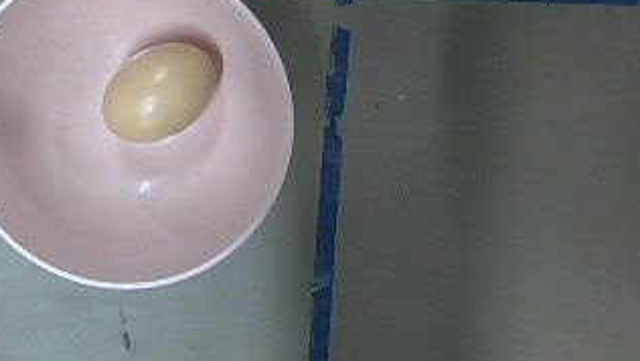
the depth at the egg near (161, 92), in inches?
17.6
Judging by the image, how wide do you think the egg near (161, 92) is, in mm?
59
